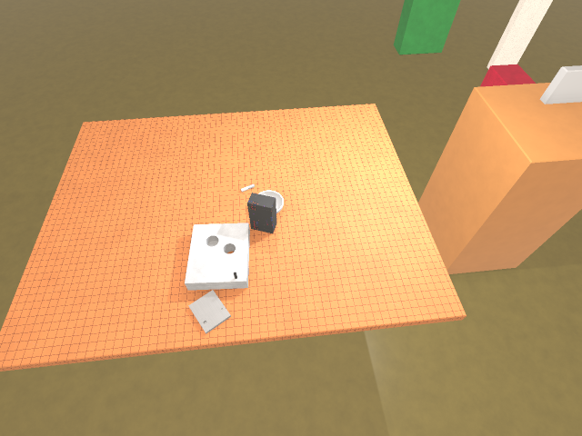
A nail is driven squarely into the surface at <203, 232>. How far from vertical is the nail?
0 degrees

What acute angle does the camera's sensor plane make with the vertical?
53 degrees

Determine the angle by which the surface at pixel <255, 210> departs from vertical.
0 degrees

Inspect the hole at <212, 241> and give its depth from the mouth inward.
24 mm

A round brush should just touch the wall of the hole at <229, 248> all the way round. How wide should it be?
32 mm

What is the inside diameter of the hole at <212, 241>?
34 mm

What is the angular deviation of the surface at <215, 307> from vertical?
90 degrees

